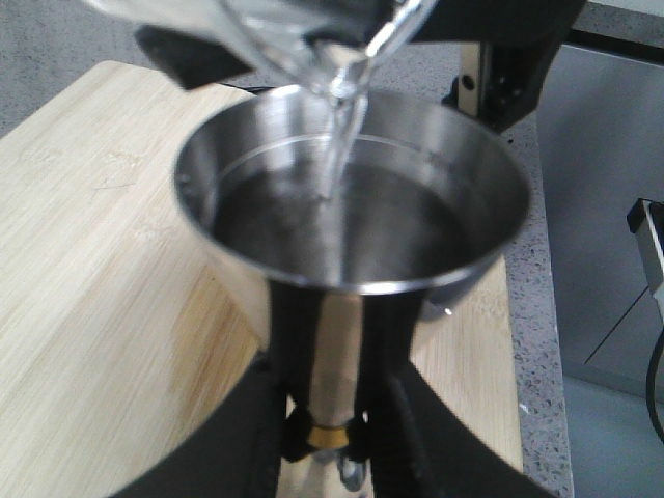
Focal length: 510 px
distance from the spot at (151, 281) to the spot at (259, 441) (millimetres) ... 165
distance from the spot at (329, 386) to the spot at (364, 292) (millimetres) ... 29
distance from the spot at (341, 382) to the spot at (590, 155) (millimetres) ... 782
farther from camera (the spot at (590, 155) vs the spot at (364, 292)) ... spot at (590, 155)
